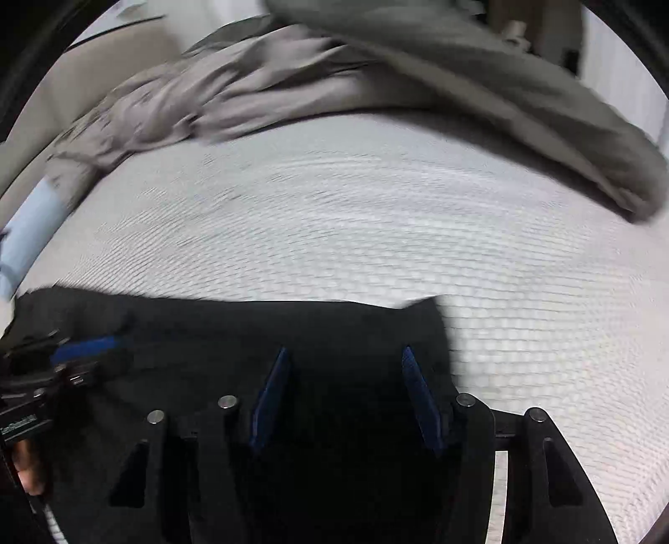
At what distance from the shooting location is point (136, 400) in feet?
0.359

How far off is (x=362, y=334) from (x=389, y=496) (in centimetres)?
8.4

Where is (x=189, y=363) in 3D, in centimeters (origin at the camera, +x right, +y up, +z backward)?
(-9.1, -4.7, -12.9)

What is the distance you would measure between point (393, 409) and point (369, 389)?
16 mm

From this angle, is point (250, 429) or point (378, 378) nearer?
point (250, 429)

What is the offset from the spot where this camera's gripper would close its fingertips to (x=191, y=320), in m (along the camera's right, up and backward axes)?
(-0.100, 0.013, -0.018)

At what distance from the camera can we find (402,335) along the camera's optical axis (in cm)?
12.9

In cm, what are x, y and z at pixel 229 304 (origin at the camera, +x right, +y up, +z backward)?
(-7.0, -1.2, -15.1)

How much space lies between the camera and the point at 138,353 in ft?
0.431

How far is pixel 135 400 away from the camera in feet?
0.358

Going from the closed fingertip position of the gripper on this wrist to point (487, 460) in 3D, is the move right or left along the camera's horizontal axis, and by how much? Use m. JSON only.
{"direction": "right", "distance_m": 0.038}

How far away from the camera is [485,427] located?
0.061 m

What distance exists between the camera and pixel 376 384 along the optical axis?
0.393 feet

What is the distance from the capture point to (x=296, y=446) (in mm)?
101

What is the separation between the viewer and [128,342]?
0.136m

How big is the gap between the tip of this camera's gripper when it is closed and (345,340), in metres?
0.009

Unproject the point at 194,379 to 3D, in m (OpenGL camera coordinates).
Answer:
(-0.084, -0.054, -0.122)

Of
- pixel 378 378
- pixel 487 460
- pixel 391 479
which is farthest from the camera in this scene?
pixel 378 378

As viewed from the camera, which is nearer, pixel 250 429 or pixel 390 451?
pixel 250 429

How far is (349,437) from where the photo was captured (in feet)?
0.340

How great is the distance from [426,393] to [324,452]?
5.4 centimetres

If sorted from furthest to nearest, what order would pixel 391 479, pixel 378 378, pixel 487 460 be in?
pixel 378 378 → pixel 391 479 → pixel 487 460

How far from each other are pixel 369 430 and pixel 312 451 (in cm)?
2.8

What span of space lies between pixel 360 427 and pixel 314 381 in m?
0.032

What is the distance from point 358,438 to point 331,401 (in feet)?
0.073
